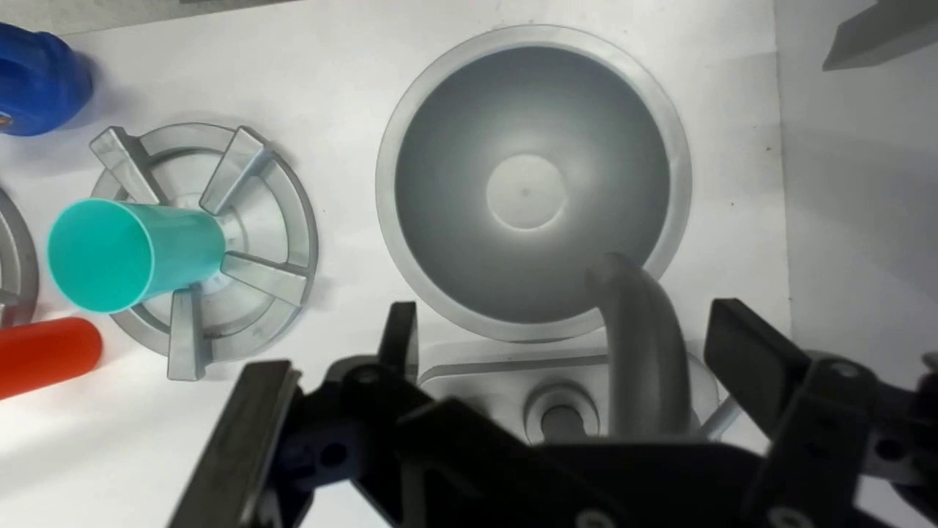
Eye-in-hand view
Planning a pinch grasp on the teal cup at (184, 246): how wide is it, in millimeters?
Maybe 45 mm.
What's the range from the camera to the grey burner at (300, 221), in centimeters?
The depth is 28.5 cm.
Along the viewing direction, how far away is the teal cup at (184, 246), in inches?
About 9.8 in from the camera.
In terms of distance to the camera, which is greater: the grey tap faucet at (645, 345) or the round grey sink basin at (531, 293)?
The round grey sink basin, I'd say.
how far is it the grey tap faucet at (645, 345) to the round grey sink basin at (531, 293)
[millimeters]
About 163 mm apart.
